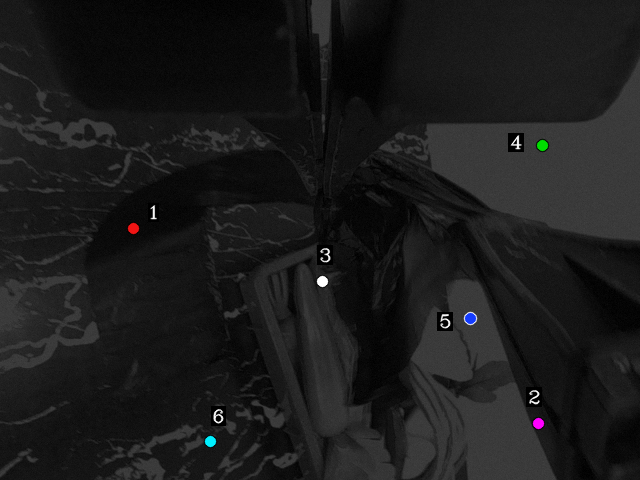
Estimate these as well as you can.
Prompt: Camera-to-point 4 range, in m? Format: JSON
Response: {"result_m": 0.540}

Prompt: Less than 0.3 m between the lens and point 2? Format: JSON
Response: {"result": true}

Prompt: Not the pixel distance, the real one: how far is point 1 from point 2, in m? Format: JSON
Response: {"result_m": 0.352}

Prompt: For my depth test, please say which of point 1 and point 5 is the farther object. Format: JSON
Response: {"result": "point 5"}

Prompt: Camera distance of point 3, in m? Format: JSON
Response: {"result_m": 0.408}

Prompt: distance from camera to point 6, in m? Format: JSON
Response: {"result_m": 0.388}

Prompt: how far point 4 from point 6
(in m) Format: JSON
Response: {"result_m": 0.558}

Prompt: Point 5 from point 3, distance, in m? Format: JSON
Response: {"result_m": 0.353}

